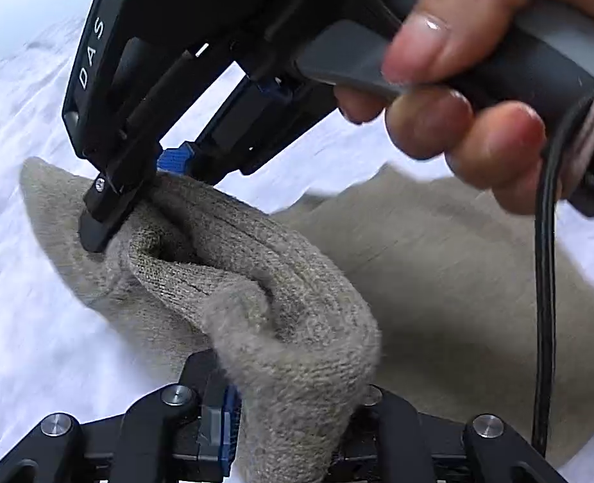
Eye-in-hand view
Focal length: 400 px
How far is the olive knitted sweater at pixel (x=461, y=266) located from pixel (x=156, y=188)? about 239 mm
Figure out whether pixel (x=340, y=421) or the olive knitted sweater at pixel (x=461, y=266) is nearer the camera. pixel (x=340, y=421)
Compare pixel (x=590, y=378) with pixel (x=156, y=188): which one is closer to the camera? pixel (x=156, y=188)
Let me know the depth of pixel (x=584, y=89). about 67 mm
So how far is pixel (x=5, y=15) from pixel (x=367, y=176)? about 1905 mm
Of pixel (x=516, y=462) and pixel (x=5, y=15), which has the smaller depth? pixel (x=516, y=462)
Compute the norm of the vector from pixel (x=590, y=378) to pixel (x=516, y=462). about 224 mm
